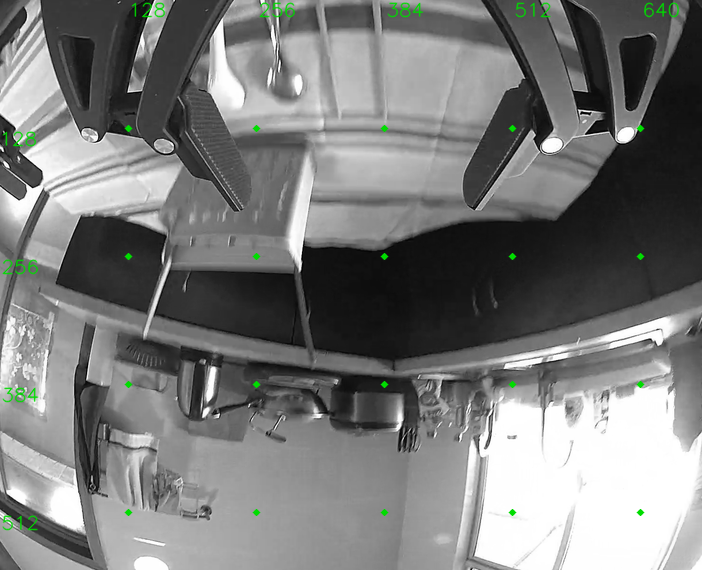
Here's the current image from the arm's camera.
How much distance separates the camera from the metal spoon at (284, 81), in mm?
229 mm.
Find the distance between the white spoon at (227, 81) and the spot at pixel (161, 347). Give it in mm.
953 mm.
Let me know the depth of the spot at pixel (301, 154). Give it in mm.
301 mm.
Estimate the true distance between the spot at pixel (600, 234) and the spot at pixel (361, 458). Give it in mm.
1458 mm.
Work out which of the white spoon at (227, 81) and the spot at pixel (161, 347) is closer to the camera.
The white spoon at (227, 81).
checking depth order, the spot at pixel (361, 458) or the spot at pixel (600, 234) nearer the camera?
The spot at pixel (600, 234).
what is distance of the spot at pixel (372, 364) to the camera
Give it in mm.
887 mm.
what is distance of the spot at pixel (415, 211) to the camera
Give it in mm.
456 mm.
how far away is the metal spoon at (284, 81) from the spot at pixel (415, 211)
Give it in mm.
293 mm.
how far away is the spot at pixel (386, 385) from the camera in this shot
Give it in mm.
1034 mm.
